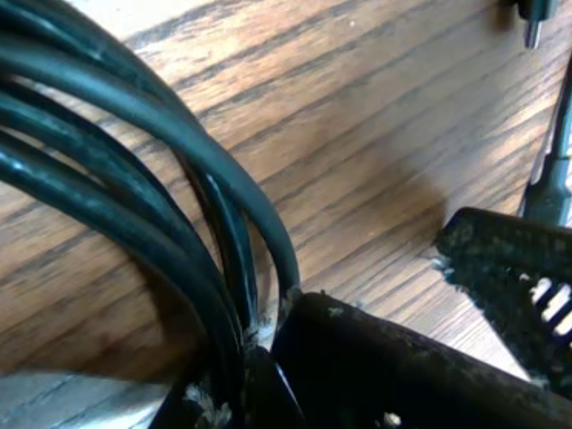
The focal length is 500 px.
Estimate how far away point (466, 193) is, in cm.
13.6
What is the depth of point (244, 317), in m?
0.091
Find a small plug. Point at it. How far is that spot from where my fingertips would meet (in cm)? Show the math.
Where the fingertips would meet: pixel (230, 368), depth ≈ 9.5 cm
Small plug: pixel (546, 195), depth ≈ 15.8 cm
Forward = object depth - fingertip depth = 15.8 - 9.5 = 6.3 cm
Right of the fingertips ≈ 10.0 cm
Down from the fingertips ≈ -3.2 cm
Total distance = √(forward² + right² + down²) = √(6.3² + 10.0² + (-3.2)²) = 12.2 cm
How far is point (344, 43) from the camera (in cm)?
8.3
